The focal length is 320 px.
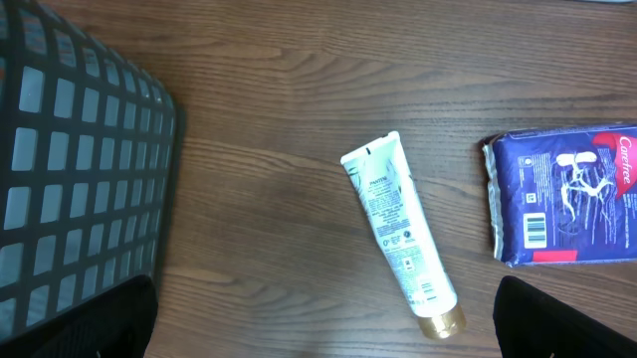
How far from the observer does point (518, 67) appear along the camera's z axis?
34.9cm

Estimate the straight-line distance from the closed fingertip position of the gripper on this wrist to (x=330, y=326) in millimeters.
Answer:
324

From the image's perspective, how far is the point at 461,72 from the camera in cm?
35.8

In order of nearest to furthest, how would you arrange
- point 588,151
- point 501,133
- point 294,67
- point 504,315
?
1. point 504,315
2. point 588,151
3. point 501,133
4. point 294,67

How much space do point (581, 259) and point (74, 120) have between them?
17.15 inches

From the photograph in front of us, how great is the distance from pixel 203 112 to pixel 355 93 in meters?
0.190

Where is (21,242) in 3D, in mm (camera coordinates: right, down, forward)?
(-189, 39, 202)

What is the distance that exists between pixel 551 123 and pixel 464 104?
0.093m

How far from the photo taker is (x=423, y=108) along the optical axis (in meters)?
0.365

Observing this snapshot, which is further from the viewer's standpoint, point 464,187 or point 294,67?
point 294,67

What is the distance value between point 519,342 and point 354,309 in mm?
324

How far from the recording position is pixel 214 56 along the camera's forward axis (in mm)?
399

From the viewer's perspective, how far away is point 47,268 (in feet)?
0.733

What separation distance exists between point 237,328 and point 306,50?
0.352 metres

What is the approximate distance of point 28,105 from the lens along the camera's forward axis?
0.191m

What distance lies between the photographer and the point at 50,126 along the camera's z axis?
20.8 centimetres

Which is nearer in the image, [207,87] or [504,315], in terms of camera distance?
[504,315]

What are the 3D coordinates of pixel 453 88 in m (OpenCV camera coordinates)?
(0.149, -0.103, 0.359)

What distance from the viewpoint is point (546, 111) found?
1.135 feet

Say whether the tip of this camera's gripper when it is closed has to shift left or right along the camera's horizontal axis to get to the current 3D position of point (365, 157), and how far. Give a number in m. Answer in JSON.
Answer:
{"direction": "right", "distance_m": 0.051}

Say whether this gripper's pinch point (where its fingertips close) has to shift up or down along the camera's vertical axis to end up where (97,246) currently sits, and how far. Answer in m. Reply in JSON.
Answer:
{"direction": "down", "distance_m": 0.022}

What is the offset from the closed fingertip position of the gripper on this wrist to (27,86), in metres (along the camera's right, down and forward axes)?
(-0.172, -0.089, 0.093)

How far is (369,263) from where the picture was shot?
37.8 cm

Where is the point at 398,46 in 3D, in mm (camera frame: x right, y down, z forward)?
(90, -153, 367)

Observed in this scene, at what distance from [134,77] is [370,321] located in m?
0.358

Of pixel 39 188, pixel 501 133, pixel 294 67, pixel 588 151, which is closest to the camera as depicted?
pixel 39 188
